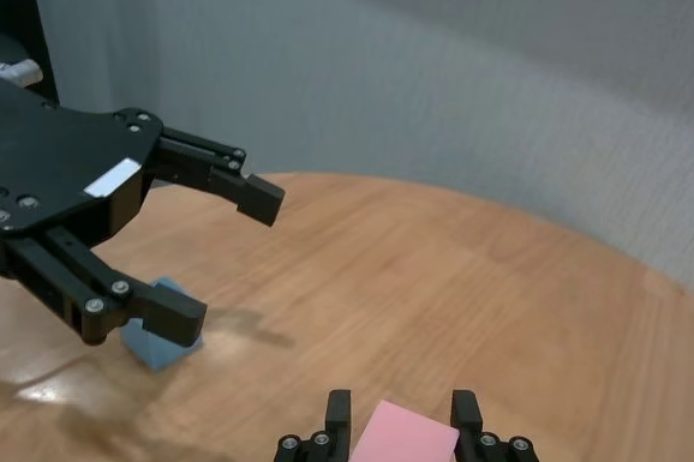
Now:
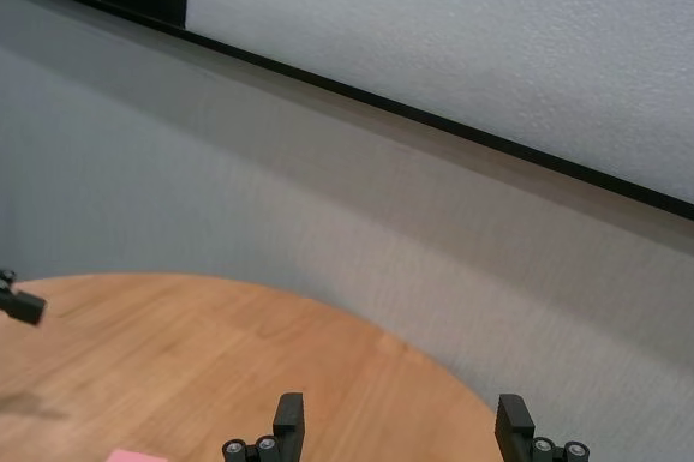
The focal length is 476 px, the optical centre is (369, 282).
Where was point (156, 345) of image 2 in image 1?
[374, 259]
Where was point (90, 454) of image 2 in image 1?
[320, 389]
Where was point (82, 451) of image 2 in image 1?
[310, 385]
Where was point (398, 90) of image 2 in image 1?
out of view
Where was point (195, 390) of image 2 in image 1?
[429, 320]
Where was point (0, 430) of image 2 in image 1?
[219, 344]
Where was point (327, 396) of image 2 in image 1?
[596, 347]
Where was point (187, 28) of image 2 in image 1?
out of view
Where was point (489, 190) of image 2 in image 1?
out of view
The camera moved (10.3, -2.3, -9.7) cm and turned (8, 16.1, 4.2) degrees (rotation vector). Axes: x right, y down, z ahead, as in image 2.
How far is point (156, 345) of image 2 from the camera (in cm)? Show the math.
Match in image 1: (374, 259)
Lens distortion: small
Without the rotation = (374, 259) rotated by (-8, -16.1, -4.2) degrees = (237, 331)
Disparity in x = 237 − 156 = 81 px
Pixels from centre = 237 − 369 = -132 px
Depth = (focal length × move right − pixels from centre × move ahead) ÷ disparity = (476 × 10.3 − (-132) × (-9.7)) ÷ 81 = (4902.8 − 1280.4) ÷ 81 = 3622.4 ÷ 81 = 44.7 cm
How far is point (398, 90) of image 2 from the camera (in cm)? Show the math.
Match in image 1: out of view, so can't triangulate
Estimated depth ≈ 46.1 cm
